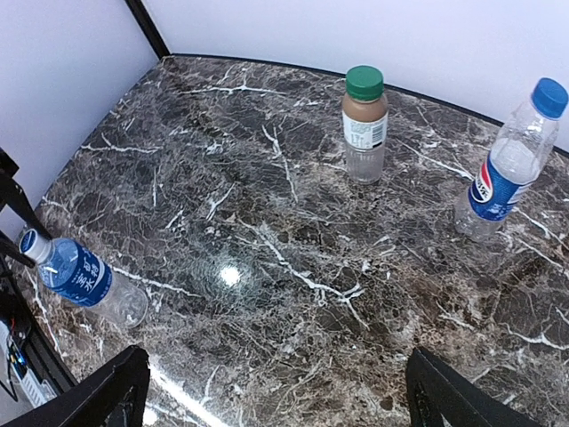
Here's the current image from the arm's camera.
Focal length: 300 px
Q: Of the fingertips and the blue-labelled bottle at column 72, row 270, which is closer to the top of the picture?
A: The blue-labelled bottle at column 72, row 270
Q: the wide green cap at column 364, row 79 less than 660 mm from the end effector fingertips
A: Yes
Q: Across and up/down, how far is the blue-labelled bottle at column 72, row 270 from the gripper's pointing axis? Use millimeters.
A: Left: 214 mm, down: 81 mm
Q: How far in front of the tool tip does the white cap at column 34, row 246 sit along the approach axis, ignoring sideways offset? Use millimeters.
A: Approx. 131 mm
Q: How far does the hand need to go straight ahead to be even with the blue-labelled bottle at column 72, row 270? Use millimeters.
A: Approx. 151 mm
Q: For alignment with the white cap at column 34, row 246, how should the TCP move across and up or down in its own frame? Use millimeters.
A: Left: 235 mm, down: 40 mm
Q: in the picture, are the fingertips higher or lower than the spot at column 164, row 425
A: Higher
